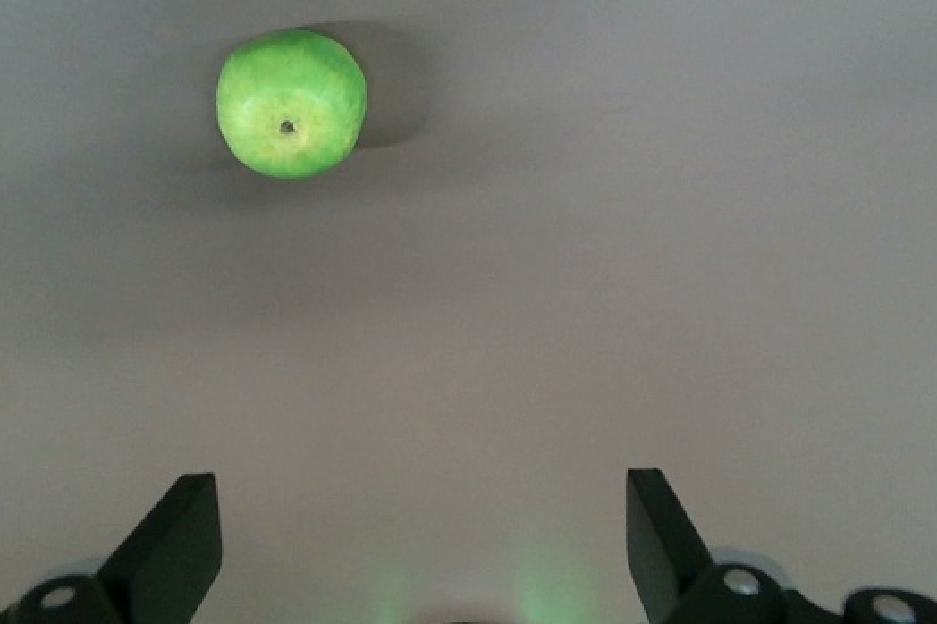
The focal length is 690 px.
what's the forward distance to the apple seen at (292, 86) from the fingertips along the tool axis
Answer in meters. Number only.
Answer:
0.193
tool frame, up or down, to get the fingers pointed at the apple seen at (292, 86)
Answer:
up
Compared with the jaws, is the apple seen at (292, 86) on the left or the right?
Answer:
left
